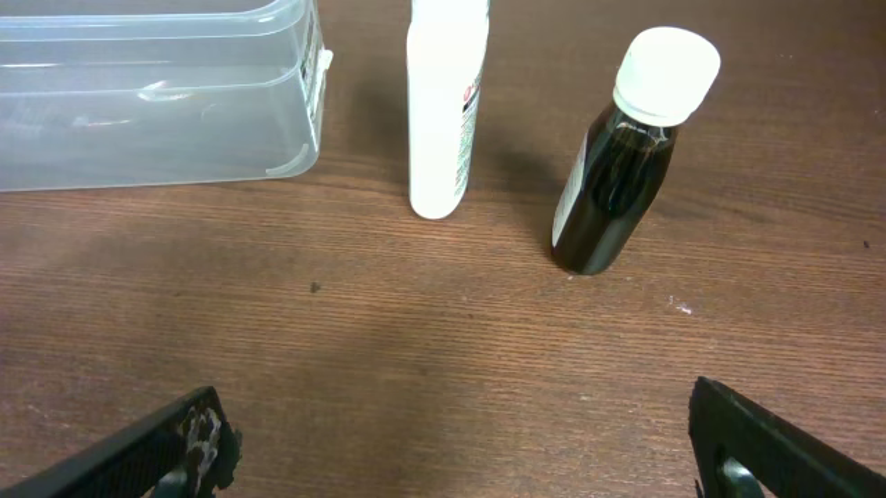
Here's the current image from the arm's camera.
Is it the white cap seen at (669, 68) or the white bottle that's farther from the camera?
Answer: The more distant is the white bottle.
